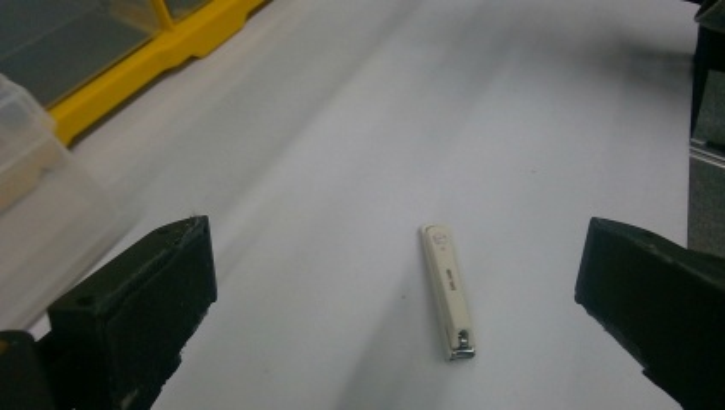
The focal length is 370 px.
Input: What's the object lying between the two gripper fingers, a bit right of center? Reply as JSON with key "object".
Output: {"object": "nail clipper"}
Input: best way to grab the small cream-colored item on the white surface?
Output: Close the jaws gently across its narrow width near the middle, since it's small and lies low on the surface.
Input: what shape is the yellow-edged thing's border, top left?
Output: It's a long, straight bar with a raised or stepped section along its outer edge.
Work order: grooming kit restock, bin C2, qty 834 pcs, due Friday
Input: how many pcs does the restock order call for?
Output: 834 pcs
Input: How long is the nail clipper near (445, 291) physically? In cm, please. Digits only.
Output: 7.0
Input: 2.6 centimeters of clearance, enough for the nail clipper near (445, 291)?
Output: yes
